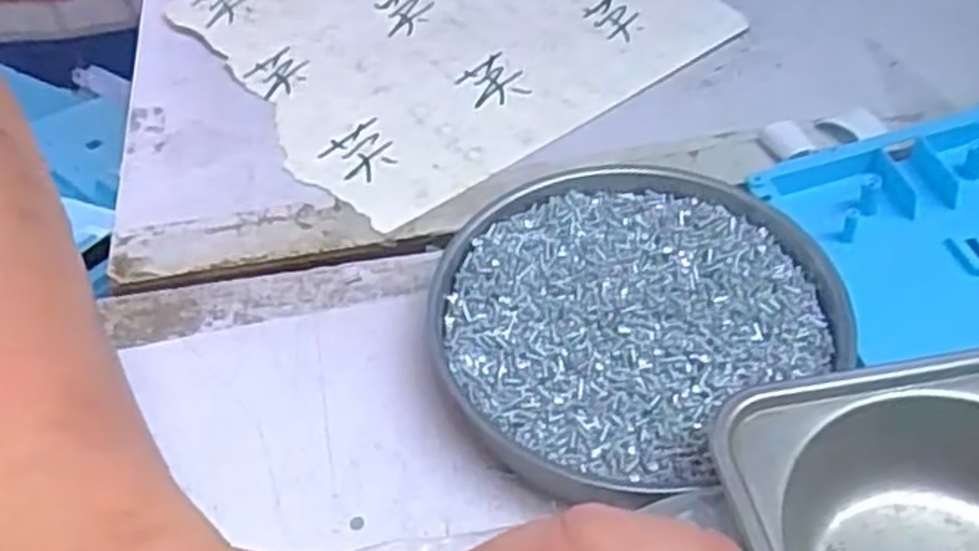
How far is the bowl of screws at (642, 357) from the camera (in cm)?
31.8
